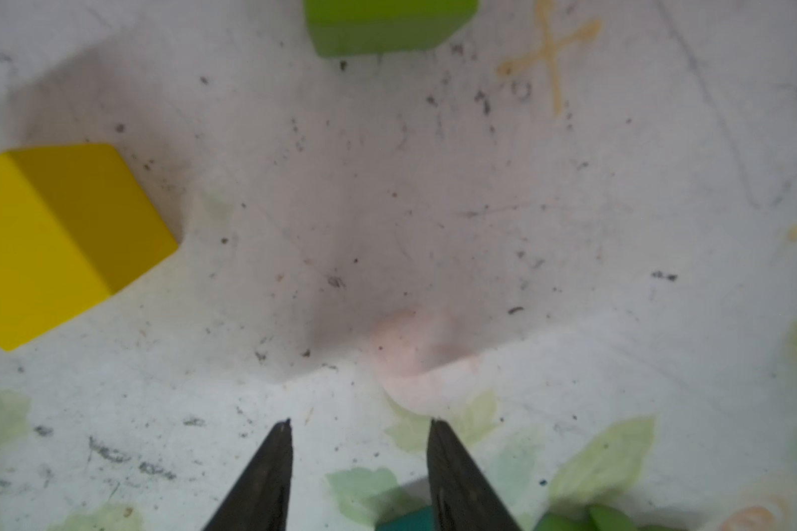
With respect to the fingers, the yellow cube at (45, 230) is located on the left.
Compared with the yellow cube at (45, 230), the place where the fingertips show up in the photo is lower.
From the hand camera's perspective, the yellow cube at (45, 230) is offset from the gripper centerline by 2.4 inches up.
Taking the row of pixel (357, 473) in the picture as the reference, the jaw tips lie above it.
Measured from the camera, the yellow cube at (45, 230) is 2.5 inches away.
